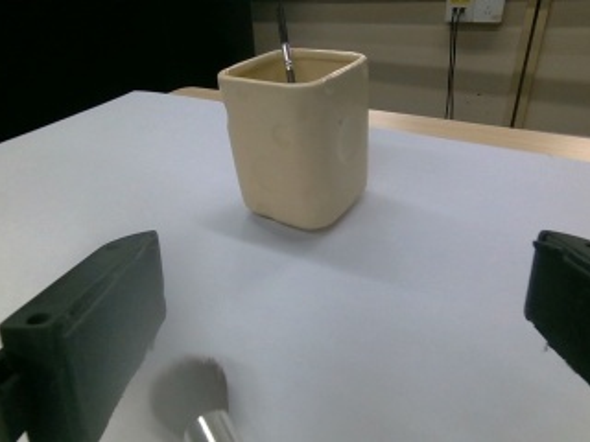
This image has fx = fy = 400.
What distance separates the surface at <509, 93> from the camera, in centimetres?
130 centimetres
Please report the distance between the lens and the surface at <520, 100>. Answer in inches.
51 inches
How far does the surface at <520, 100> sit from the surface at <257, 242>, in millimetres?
1341 millimetres
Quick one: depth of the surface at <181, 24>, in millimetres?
1074 millimetres
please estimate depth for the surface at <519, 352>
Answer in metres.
0.19 metres
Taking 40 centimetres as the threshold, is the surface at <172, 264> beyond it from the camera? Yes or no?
no
